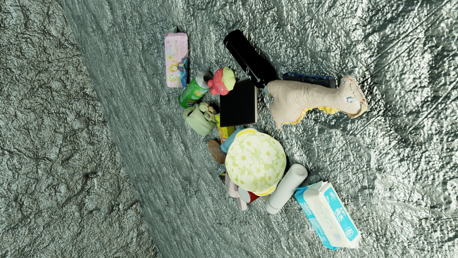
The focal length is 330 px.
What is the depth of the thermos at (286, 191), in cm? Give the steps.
Edge pixels: (303, 165), (267, 211)
True span across the line of sight ≈ 18.2 cm
Apparent span = sqrt((303 - 267)^2 + (211 - 165)^2) = 58 px
Depth = focal length * true span / apparent span = 330 * 18.2 / 58 = 103.6 cm
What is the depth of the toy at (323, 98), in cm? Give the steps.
Edge pixels: (269, 110), (363, 94)
True span across the line of sight ≈ 22.8 cm
Apparent span = sqrt((363 - 269)^2 + (110 - 94)^2) = 95 px
Depth = focal length * true span / apparent span = 330 * 22.8 / 95 = 79.2 cm
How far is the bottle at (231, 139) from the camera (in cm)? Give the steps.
Edge pixels: (240, 126), (221, 153)
True span across the line of sight ≈ 11.6 cm
Apparent span = sqrt((240 - 221)^2 + (153 - 126)^2) = 33 px
Depth = focal length * true span / apparent span = 330 * 11.6 / 33 = 116.0 cm
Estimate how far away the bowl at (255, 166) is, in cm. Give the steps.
Edge pixels: (227, 150), (283, 174)
True span across the line of sight ≈ 19.3 cm
Apparent span = sqrt((283 - 227)^2 + (174 - 150)^2) = 61 px
Depth = focal length * true span / apparent span = 330 * 19.3 / 61 = 104.4 cm
